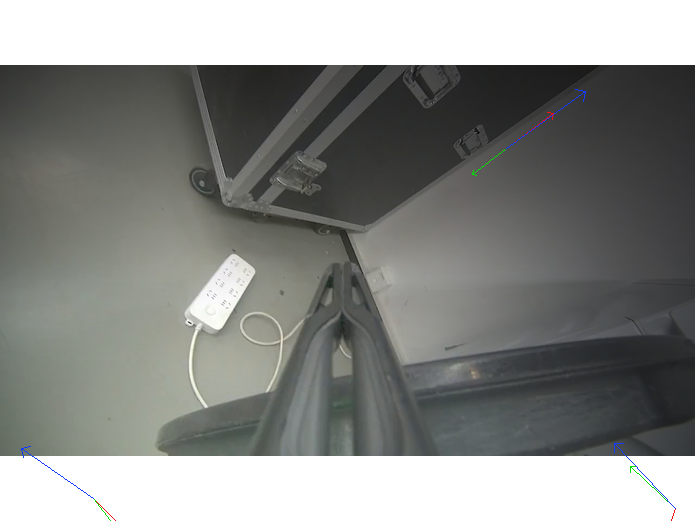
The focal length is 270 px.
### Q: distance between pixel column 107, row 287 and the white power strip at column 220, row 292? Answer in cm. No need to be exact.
25 cm

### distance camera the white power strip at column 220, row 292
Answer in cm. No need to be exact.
74 cm

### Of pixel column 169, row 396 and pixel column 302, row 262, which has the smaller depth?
pixel column 169, row 396

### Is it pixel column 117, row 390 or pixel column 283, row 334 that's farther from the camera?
pixel column 283, row 334

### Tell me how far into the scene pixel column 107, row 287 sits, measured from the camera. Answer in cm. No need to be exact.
58 cm

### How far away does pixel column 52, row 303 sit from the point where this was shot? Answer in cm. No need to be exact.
49 cm

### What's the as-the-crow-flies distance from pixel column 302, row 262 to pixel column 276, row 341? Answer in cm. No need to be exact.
39 cm

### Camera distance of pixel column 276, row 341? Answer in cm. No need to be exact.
82 cm

